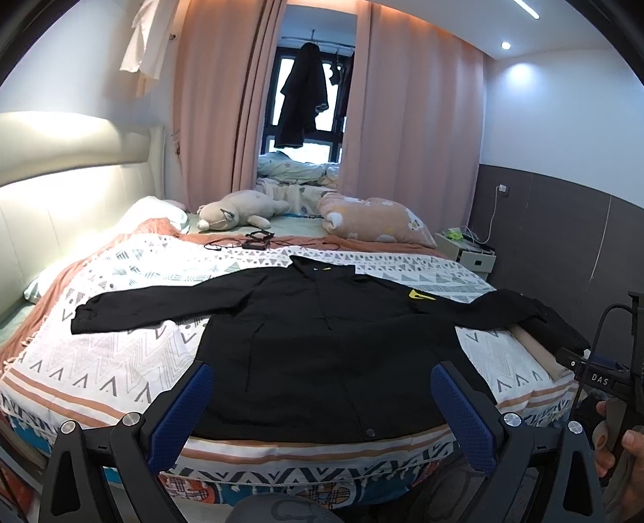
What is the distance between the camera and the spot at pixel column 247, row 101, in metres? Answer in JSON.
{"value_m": 1.539}
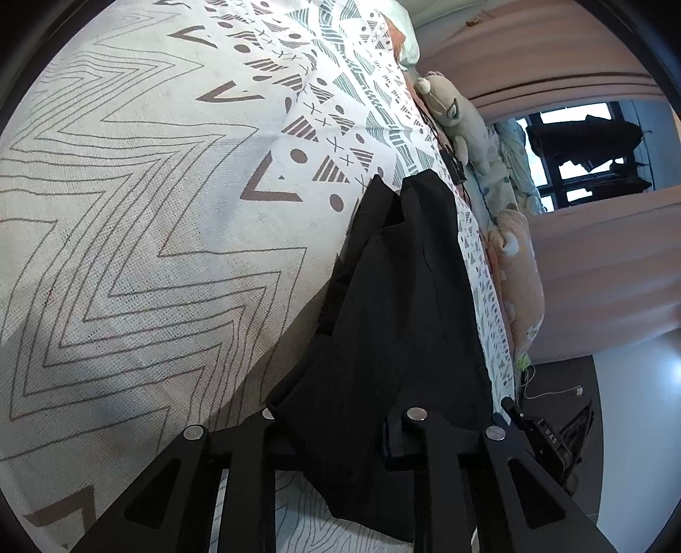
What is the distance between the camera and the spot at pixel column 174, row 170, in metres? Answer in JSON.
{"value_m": 0.085}
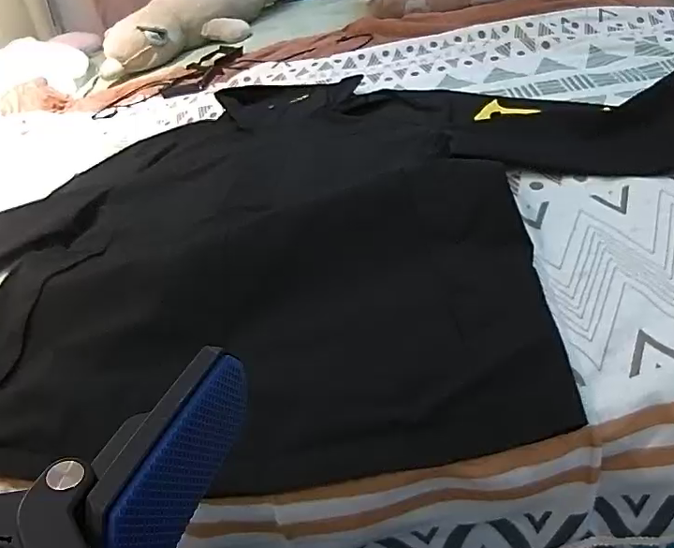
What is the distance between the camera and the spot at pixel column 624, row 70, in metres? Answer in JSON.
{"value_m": 0.716}
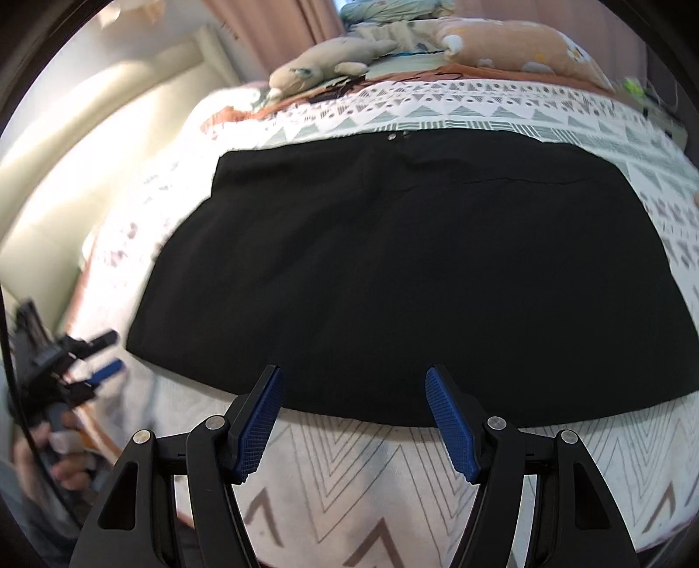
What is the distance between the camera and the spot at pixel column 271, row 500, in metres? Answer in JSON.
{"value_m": 0.128}
